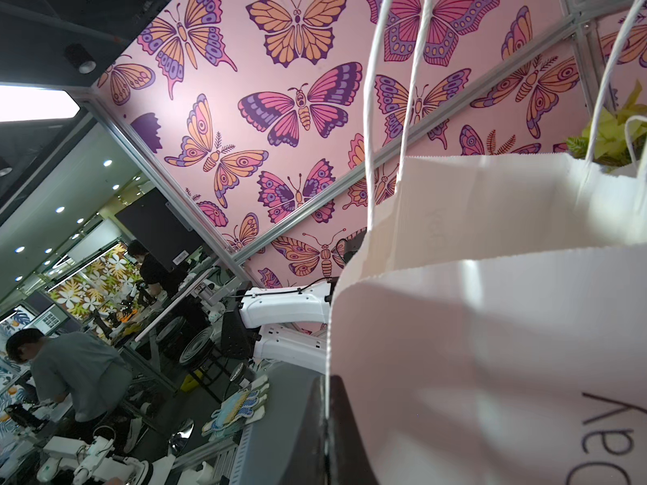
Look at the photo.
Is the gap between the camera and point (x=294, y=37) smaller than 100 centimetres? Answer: yes
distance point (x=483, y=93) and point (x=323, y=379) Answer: Point (x=483, y=93) and point (x=323, y=379) sit about 79.0 centimetres from each other.
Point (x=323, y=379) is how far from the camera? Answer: From where the picture was taken, point (x=323, y=379) is about 9.3 centimetres away.
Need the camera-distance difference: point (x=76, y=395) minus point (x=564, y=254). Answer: Subtracting the depth of point (x=564, y=254) from that of point (x=76, y=395) gives 197.6 centimetres.
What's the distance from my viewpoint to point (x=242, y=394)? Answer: In this image, the depth of point (x=242, y=394) is roughly 94.1 centimetres.
